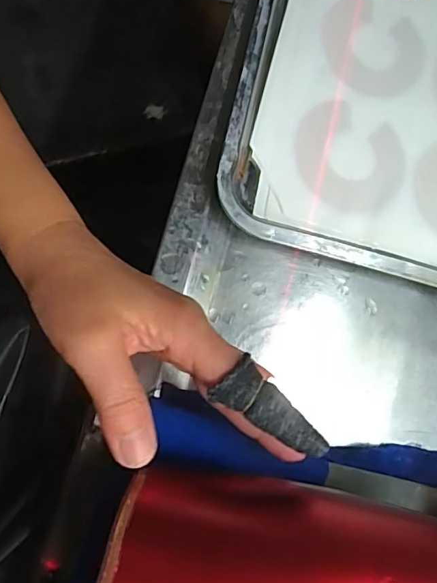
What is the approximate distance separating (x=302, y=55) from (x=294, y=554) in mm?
322

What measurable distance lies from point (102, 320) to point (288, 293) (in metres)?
0.16

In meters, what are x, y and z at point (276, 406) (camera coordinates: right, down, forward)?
(0.027, 0.051, 0.231)

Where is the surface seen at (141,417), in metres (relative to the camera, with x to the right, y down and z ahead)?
(-0.032, 0.054, 0.221)

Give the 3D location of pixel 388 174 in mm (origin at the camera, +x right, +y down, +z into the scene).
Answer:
(129, -89, 370)

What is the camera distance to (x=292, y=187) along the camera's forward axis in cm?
35.3

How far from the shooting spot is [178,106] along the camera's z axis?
73.1 centimetres

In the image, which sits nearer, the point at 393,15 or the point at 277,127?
the point at 277,127

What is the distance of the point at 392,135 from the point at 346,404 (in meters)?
0.20

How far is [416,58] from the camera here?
39.3cm

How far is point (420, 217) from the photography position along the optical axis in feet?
1.21

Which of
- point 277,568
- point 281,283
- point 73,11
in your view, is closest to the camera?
point 277,568

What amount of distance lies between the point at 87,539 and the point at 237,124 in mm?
266

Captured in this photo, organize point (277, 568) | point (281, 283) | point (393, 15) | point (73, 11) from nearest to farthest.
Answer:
point (277, 568) < point (281, 283) < point (393, 15) < point (73, 11)

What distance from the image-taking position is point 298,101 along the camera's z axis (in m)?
0.36

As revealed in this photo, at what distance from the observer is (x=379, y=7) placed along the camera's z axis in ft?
1.29

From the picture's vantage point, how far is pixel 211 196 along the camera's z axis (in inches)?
13.46

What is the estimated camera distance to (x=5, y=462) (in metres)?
0.34

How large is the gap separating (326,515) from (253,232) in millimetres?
172

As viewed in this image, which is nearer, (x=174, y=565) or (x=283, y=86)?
(x=174, y=565)

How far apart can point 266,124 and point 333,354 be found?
0.17 m

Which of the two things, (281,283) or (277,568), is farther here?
(281,283)

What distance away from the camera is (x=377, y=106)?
1.247ft
